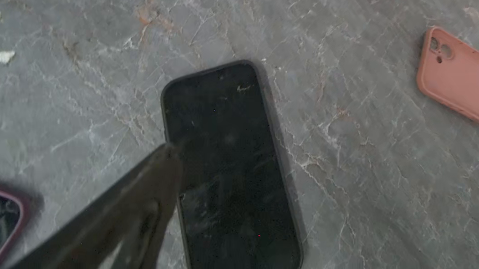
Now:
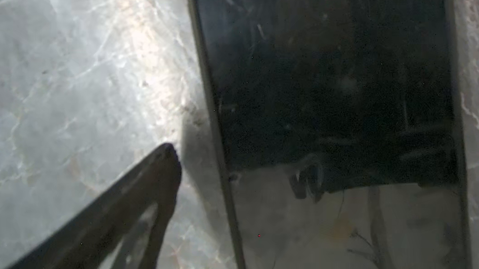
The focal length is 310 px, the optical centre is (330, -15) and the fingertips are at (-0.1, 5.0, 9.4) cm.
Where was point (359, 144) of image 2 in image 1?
[237, 166]
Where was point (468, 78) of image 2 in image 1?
[280, 131]
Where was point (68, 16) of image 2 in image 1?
[98, 142]
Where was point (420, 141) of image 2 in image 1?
[262, 157]
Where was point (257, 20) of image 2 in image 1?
[191, 119]
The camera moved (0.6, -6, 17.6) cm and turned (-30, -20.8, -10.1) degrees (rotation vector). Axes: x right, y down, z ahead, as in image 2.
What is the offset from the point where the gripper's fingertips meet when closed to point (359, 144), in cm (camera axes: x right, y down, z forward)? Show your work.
Same point in image 1: (237, 166)
Lens distortion: small
With the camera's turn undone = (237, 166) rotated by (30, 20.8, 10.1) degrees = (346, -24)
Shift in y = -24 - 144 = -168 px
Pixels from centre = -24 - (-15) = -9 px
Depth = (focal length * move down - pixels from centre * move ahead) / shift = (310 * (-6) - (-9) * 17.6) / (-168) = (-1860 - (-158.4)) / (-168) = -1701.6 / (-168) = 10.1 cm
Right of the camera ≈ 1.0 cm
Down from the camera ≈ 4.9 cm
From the fingertips = (right, down, depth) - fingertips = (1.0, 4.9, 10.1) - (-0.1, 5.0, 9.4) = (1.1, -0.1, 0.7) cm
Would closing now pinch that exact spot? maybe
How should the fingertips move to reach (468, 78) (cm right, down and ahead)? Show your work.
Same point in image 1: (280, 131)
Lens distortion: small, but non-square pixels can throw off triangulation
Depth by eye ≈ 10.4 cm
Right of the camera ≈ 4.6 cm
Down from the camera ≈ 2.9 cm
From the fingertips = (right, down, depth) - fingertips = (4.6, 2.9, 10.4) - (-0.1, 5.0, 9.4) = (4.7, -2.1, 1.0) cm
Would closing now pinch that exact spot? no
